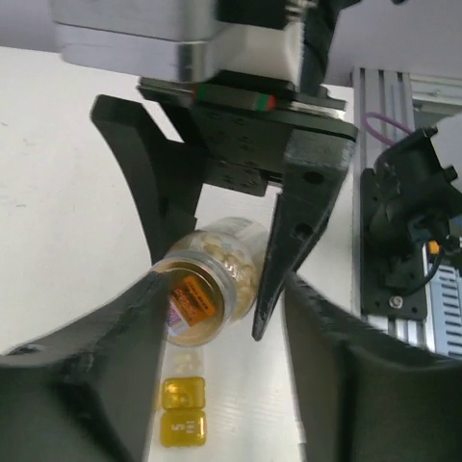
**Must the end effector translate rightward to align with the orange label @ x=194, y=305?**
No.

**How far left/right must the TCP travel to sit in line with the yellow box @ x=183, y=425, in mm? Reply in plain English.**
Seen from the wrist camera, the yellow box @ x=183, y=425 is offset from the fingertips by 36 millimeters left.

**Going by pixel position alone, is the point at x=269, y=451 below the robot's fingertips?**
Yes.

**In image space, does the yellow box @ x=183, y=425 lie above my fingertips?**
No.

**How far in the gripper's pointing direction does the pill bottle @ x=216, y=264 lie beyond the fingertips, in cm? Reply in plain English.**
The approach-axis offset between the TCP and the pill bottle @ x=216, y=264 is 1.2 centimeters.

